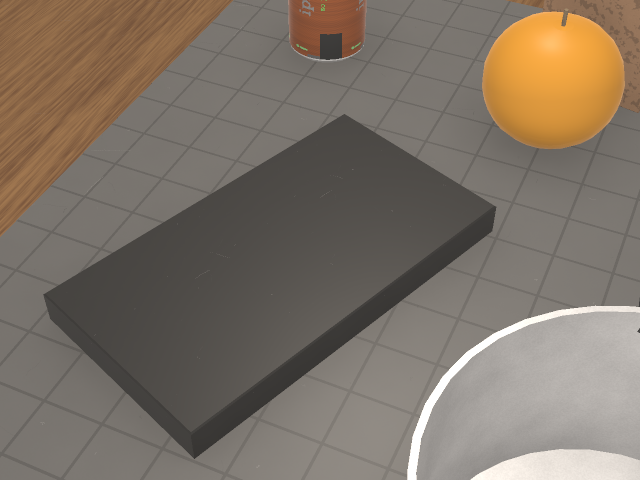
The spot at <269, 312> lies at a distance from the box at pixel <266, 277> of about 24 millimetres.
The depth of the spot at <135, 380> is 457 millimetres.
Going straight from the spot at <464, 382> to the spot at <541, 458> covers 93 millimetres.
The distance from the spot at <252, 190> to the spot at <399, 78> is 165 millimetres.
